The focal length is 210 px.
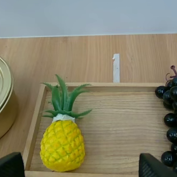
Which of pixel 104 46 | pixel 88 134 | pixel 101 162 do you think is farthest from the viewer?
pixel 104 46

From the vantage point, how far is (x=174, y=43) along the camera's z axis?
0.42m

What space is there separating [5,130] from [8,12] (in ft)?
0.80

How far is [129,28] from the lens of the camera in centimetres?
44.0

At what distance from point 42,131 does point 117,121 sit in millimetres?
119

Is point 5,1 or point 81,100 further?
point 5,1

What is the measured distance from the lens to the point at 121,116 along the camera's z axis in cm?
32.7

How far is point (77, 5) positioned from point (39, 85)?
6.65 inches

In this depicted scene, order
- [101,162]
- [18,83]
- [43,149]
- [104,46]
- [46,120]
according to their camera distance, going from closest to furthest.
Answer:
1. [43,149]
2. [101,162]
3. [46,120]
4. [18,83]
5. [104,46]

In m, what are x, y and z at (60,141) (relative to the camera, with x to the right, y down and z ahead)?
(-0.034, 0.065, 0.252)

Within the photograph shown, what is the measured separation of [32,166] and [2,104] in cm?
9.7

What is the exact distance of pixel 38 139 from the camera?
32.1 cm

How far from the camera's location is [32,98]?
38.2cm

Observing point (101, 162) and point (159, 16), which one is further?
point (159, 16)

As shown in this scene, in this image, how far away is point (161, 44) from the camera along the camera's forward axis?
1.384 feet

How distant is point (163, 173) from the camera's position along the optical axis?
83 mm

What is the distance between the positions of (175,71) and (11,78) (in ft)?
0.81

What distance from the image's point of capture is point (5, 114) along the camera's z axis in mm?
317

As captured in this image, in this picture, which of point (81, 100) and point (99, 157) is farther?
point (81, 100)

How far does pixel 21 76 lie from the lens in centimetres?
41.7

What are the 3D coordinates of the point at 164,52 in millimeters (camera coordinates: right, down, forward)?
(152, -71, 408)

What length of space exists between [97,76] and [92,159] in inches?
6.34

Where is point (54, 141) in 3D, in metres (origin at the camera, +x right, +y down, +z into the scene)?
(-0.041, 0.065, 0.254)
